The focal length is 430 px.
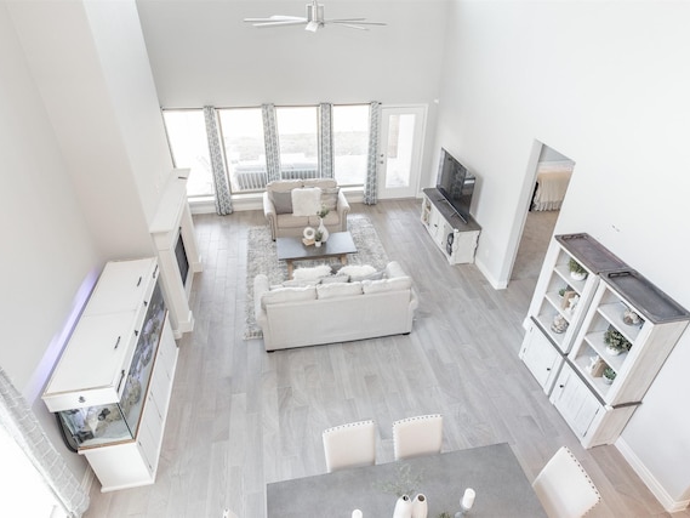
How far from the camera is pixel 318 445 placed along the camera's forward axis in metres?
4.64

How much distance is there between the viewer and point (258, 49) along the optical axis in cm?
793

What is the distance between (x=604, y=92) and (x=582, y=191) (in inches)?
42.1

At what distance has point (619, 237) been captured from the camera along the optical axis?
14.5 ft

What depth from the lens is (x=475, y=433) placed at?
15.5 feet

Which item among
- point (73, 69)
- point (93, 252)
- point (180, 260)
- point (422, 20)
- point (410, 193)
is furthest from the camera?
point (410, 193)

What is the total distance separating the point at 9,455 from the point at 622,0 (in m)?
6.60

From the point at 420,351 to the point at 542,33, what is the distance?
4.38m

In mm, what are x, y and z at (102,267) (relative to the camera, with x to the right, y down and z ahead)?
(-2838, 99, 5066)

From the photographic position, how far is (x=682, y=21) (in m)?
3.56

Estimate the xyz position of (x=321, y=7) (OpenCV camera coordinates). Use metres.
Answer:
(-0.23, -2.56, 4.36)

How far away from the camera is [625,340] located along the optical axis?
13.9 ft

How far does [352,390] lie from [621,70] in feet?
14.8

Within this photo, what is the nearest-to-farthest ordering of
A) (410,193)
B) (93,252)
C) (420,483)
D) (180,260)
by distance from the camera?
(420,483) → (93,252) → (180,260) → (410,193)

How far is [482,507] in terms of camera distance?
3149mm

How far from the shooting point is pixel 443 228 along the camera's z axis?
7.83 m

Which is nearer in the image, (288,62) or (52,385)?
(52,385)

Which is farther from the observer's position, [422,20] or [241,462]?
[422,20]

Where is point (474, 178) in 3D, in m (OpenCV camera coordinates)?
(2.19, -1.35, 7.16)

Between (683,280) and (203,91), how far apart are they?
26.0ft

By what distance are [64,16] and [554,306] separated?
5.75m

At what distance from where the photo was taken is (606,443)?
4607mm

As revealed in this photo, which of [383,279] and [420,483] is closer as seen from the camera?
[420,483]
